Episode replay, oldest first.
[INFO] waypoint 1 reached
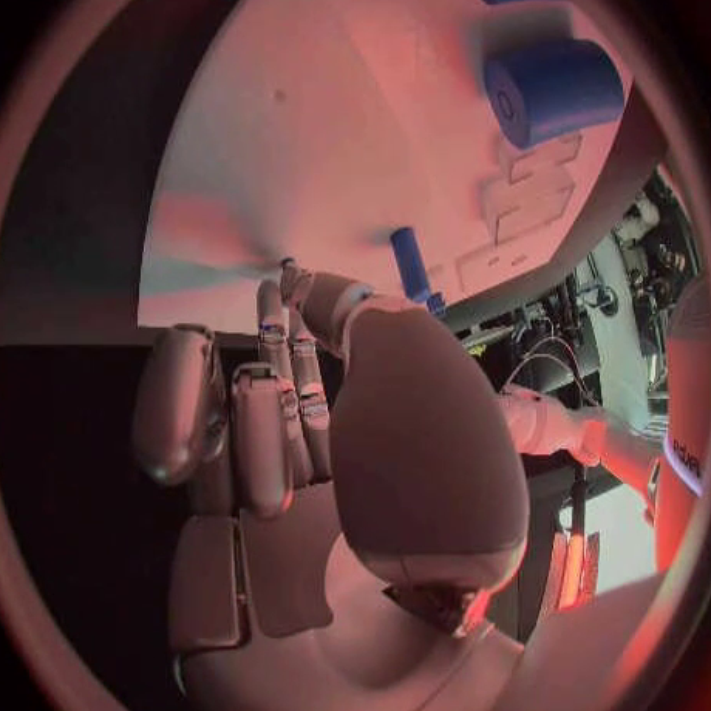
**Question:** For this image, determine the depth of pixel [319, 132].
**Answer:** Maybe 66 millimeters.

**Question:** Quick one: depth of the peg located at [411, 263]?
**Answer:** It's about 117 millimeters away.

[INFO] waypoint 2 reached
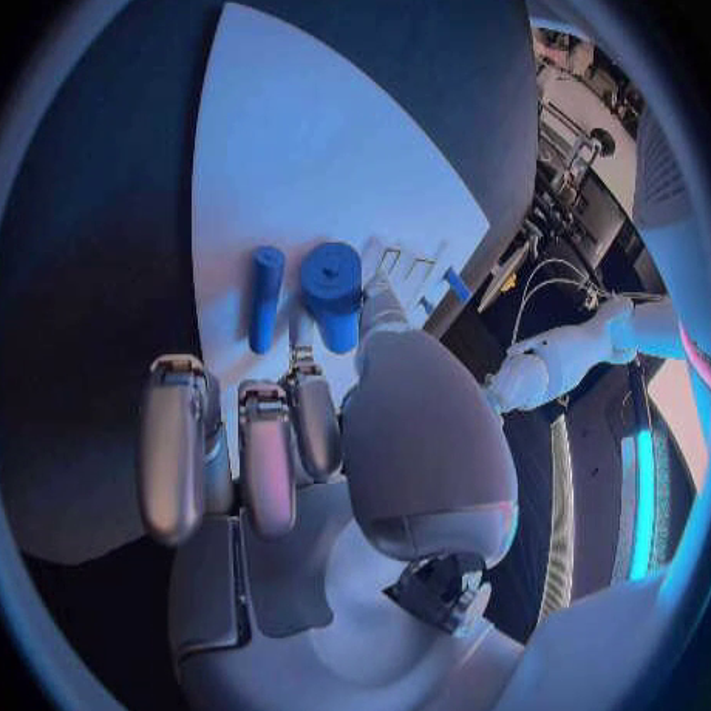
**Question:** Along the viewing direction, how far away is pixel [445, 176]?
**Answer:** The depth is 140 millimeters.

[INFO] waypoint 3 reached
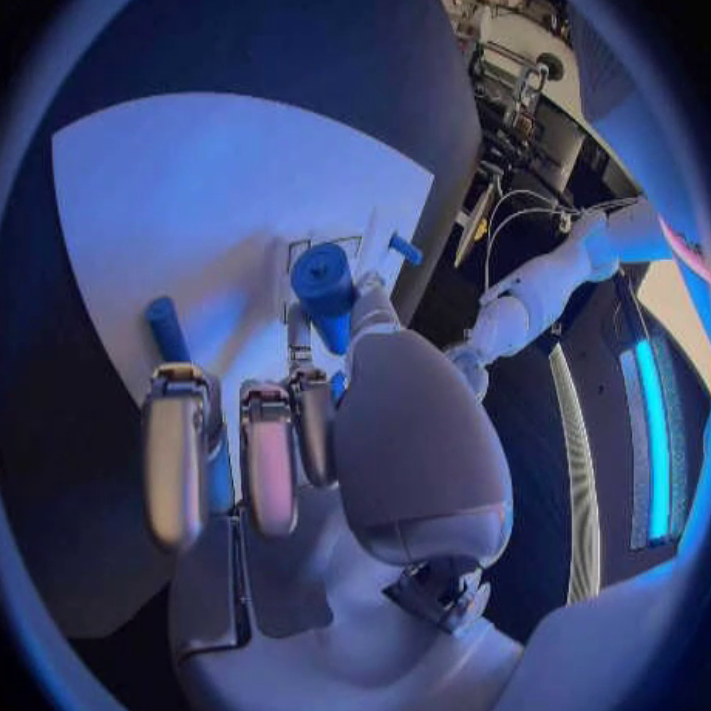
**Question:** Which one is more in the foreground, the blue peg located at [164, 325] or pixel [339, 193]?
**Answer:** The blue peg located at [164, 325] is nearer the lens.

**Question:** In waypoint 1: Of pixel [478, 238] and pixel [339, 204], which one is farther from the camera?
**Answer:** It would be pixel [478, 238].

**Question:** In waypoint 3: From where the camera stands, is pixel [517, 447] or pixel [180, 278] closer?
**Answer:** Pixel [180, 278] is in front.

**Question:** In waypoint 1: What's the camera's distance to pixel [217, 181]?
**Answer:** Approximately 67 millimeters.

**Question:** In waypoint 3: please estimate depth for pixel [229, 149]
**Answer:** Around 70 millimeters.

